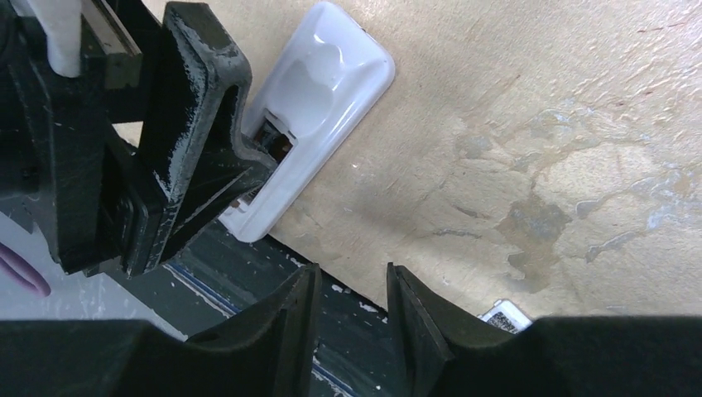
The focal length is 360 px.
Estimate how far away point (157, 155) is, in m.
0.098
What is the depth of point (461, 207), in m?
0.174
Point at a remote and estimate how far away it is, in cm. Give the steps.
Position in the image: (323, 91)
Edge pixels: (255, 96), (329, 157)
Size in pixels = √((329 − 255)² + (157 − 96)²) = 96 px
Real size ≈ 4.8 cm
Depth = focal length × real size / size in pixels = 360 × 4.8 / 96 = 18.0 cm
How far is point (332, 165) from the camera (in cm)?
19.3
